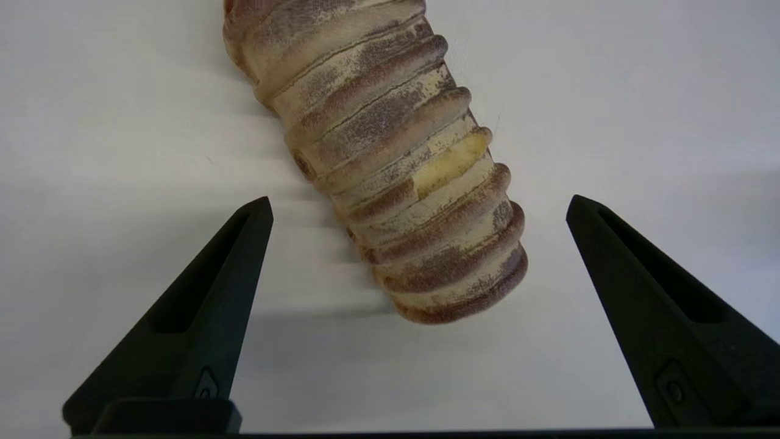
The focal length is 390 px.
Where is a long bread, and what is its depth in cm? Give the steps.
Position in the image: (390, 165)
Endpoints: (311, 182), (463, 87)
Size in the image = √((463 - 311)² + (182 - 87)²) = 179 px
Actual size ≈ 6.2 cm
Depth = focal length · actual size / size in the image = 390 · 6.2 / 179 = 13.5 cm
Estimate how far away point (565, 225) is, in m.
0.21
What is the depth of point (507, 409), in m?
0.20
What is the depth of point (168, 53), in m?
0.14
